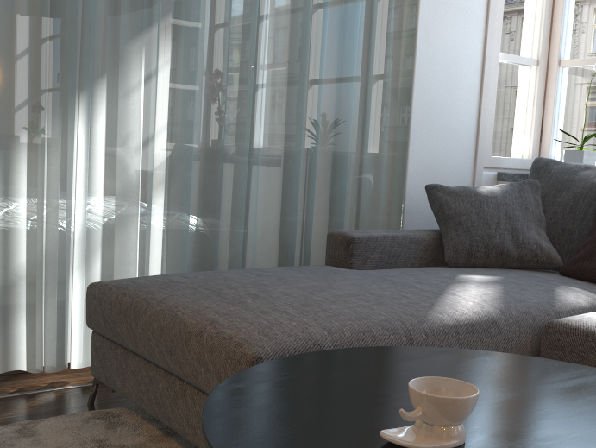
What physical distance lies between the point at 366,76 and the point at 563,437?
239 centimetres

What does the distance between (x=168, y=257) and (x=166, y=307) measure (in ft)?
2.48

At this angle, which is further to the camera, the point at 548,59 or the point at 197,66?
the point at 548,59

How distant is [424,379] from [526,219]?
2.15 m

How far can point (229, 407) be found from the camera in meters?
1.06

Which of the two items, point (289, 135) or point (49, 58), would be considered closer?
point (49, 58)

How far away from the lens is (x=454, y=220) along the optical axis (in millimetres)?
3015

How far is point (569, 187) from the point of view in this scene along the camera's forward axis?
3103mm

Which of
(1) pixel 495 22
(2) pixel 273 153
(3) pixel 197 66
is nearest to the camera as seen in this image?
(3) pixel 197 66

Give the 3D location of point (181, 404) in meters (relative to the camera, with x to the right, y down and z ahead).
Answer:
(-0.29, 0.45, 1.90)

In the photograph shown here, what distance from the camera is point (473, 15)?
11.8ft

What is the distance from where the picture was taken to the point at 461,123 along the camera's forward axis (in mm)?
3621

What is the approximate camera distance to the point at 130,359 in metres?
2.16

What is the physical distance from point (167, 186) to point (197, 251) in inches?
10.8

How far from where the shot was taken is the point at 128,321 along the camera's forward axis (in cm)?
211

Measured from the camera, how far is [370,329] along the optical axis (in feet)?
6.13

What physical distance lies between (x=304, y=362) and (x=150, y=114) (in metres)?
1.57

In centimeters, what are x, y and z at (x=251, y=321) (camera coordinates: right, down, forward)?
(-11, 24, 185)

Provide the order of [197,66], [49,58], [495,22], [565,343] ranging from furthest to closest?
1. [495,22]
2. [197,66]
3. [49,58]
4. [565,343]

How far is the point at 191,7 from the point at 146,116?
425mm

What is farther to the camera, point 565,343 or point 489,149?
point 489,149

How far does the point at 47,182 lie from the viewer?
2.48 metres

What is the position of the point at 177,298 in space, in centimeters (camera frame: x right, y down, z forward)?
(-33, 20, 209)
